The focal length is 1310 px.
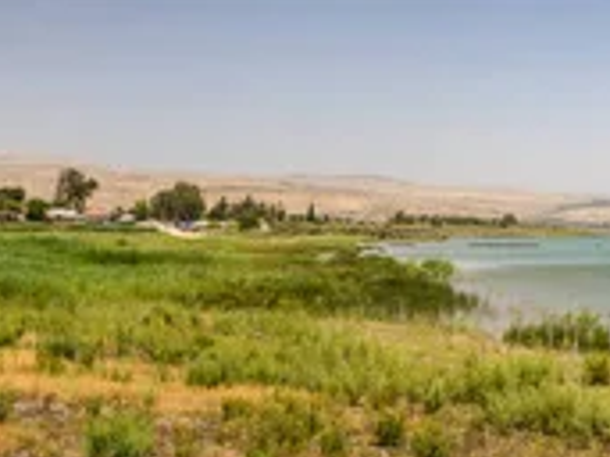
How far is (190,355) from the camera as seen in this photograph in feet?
72.3

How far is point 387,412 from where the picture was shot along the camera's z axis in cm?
1598

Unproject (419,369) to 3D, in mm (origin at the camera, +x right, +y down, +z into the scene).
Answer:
(1715, 2128, 19905)

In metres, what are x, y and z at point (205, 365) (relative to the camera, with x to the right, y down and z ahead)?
(-1.48, 2.03, 19.37)

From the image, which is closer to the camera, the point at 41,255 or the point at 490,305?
the point at 490,305

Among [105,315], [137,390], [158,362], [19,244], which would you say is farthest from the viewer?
[19,244]

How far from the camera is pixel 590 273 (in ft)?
246

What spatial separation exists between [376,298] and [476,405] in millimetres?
25327

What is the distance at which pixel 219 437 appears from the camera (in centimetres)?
1458

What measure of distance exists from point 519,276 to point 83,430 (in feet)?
185

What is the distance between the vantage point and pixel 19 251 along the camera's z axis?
67.3 m

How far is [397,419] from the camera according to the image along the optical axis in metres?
14.8

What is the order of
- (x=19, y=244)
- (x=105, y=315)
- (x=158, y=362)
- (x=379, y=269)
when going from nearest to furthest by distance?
1. (x=158, y=362)
2. (x=105, y=315)
3. (x=379, y=269)
4. (x=19, y=244)

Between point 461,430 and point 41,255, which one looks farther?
point 41,255

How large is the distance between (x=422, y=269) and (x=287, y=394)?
153 ft

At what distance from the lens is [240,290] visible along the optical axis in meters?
41.0

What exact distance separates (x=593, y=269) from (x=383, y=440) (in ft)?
223

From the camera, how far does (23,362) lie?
20493 millimetres

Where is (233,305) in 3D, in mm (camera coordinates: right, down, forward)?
(-2011, 2152, 36796)

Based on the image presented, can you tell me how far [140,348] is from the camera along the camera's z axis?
23.3 meters

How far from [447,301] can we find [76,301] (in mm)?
14985

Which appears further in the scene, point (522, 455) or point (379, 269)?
point (379, 269)

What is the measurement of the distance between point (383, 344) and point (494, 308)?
18274 mm
